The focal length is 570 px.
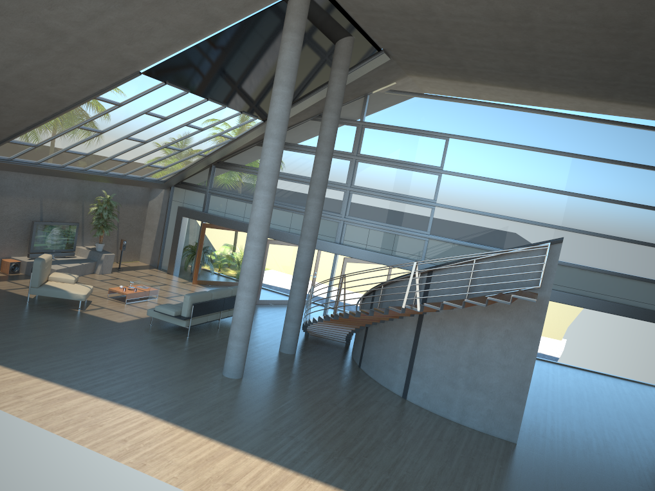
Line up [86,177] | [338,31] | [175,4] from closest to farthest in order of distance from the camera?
[175,4] → [338,31] → [86,177]

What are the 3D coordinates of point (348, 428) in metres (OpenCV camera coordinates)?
(0.33, 2.94, 9.14)

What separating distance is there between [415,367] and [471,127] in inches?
282

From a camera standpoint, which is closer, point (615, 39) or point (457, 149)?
point (615, 39)

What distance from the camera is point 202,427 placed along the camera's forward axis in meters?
8.21

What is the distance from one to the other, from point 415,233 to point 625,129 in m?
5.81

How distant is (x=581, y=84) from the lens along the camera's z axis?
13.0 meters

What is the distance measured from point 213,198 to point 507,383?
11.5m

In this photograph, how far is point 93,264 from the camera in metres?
16.8

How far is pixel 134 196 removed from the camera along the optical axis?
19.3 metres

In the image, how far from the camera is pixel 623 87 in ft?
41.2

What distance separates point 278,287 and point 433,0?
32.9 ft

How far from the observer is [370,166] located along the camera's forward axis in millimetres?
15961

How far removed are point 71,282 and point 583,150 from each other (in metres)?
13.0

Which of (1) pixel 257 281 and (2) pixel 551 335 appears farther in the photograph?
(2) pixel 551 335

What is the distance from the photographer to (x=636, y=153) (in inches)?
560

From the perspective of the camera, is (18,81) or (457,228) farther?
(457,228)

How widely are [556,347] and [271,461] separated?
45.7 feet

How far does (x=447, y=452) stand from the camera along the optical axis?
8.94 metres

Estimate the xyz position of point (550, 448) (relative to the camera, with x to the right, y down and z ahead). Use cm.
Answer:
(389, 354, 995)

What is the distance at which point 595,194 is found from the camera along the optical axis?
1446 centimetres

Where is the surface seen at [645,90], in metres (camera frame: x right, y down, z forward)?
(6.97, -3.40, 12.49)

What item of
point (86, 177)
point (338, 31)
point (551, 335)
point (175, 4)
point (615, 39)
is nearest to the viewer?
point (175, 4)
